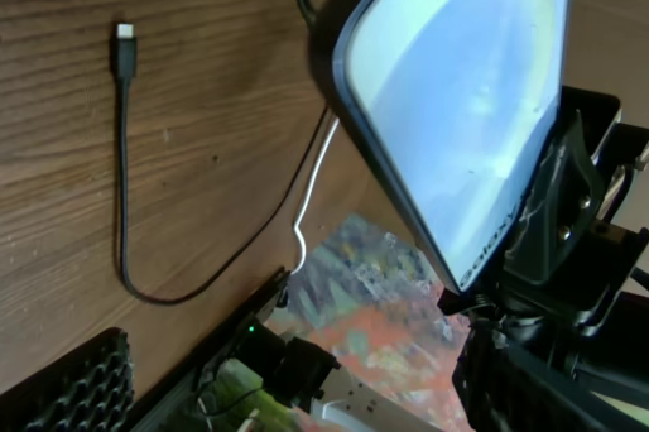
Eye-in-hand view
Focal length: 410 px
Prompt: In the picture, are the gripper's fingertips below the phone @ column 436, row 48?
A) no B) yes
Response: B)

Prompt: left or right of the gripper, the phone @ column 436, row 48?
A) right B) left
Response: A)

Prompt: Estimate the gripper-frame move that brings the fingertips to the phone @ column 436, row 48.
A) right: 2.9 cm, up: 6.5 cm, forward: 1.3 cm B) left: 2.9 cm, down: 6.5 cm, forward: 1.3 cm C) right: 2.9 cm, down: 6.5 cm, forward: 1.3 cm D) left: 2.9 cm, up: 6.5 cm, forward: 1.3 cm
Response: A)

